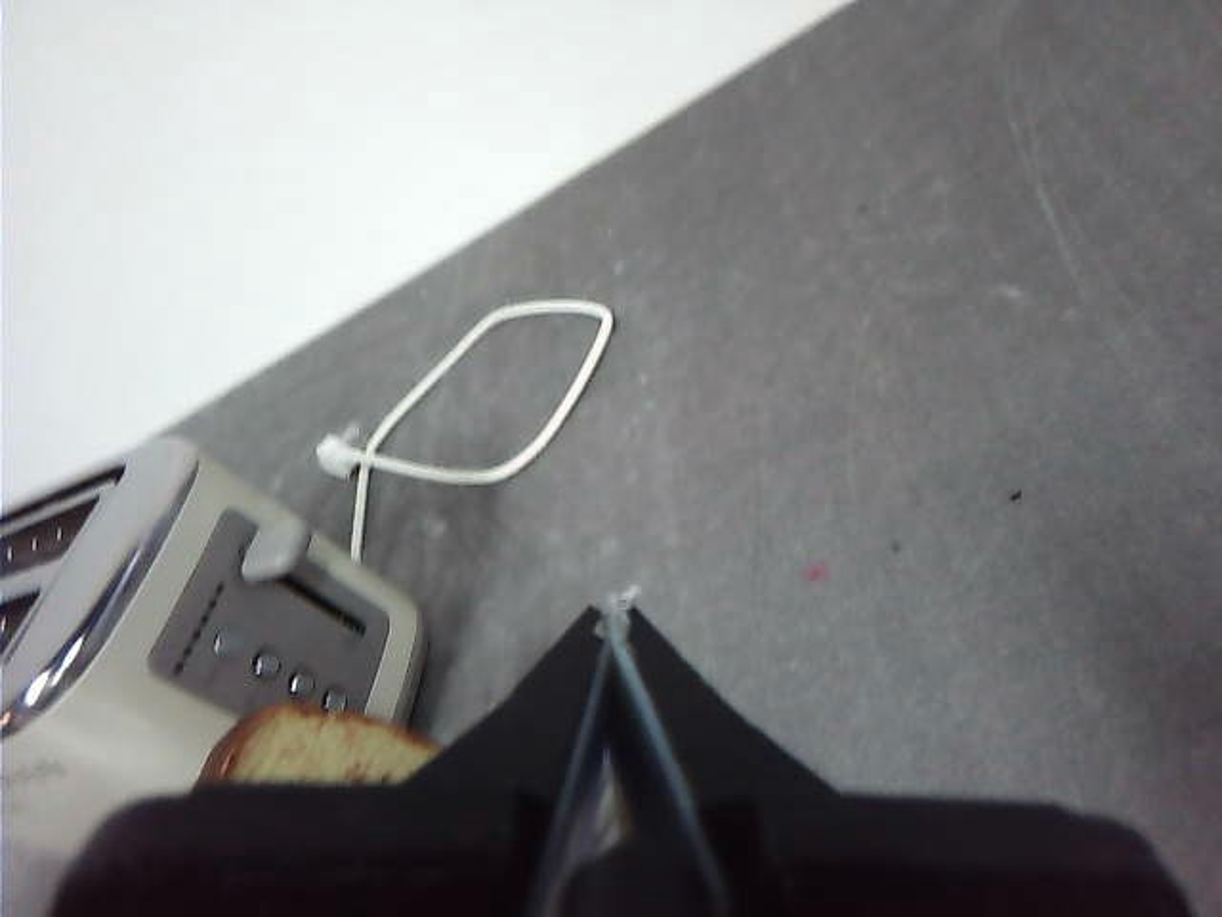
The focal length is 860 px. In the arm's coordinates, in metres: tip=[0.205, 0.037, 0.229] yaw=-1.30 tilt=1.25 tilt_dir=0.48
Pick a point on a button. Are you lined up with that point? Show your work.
Button: at (298, 682)
Spot straight below the gripper: below the image
Offset right in the image ≈ -0.246 m
Offset up in the image ≈ 0.135 m
Image right, in the arm's axes = (cos(yaw), sin(yaw)) = (cos(-1.30), sin(-1.30)) = (0.267, -0.964)
Image up, in the arm's axes = (-sin(yaw), cos(yaw)) = (0.964, 0.267)
Move = offset right × image right + offset up × image up = -0.246 × (0.267, -0.964) + 0.135 × (0.964, 0.267) = (0.064, 0.273) m
Goal = tip + move = (0.205, 0.037) + (0.064, 0.273) = (0.269, 0.310) m
Length of the move = √(0.064² + 0.273²) = 0.280 m
Lined up (within 0.02 m)? 0.280 ≥ 0.02, so no
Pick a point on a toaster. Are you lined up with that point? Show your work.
Toaster: at (172, 606)
Spot straight below the gripper: below the image
Offset right in the image ≈ -0.247 m
Offset up in the image ≈ 0.134 m
Image right, in the arm's axes = (cos(yaw), sin(yaw)) = (cos(-1.30), sin(-1.30)) = (0.267, -0.964)
Image up, in the arm's axes = (-sin(yaw), cos(yaw)) = (0.964, 0.267)
Move = offset right × image right + offset up × image up = -0.247 × (0.267, -0.964) + 0.134 × (0.964, 0.267) = (0.063, 0.274) m
Goal = tip + move = (0.205, 0.037) + (0.063, 0.274) = (0.268, 0.311) m
Length of the move = √(0.063² + 0.274²) = 0.281 m
Lined up (within 0.02 m)? 0.281 ≥ 0.02, so no
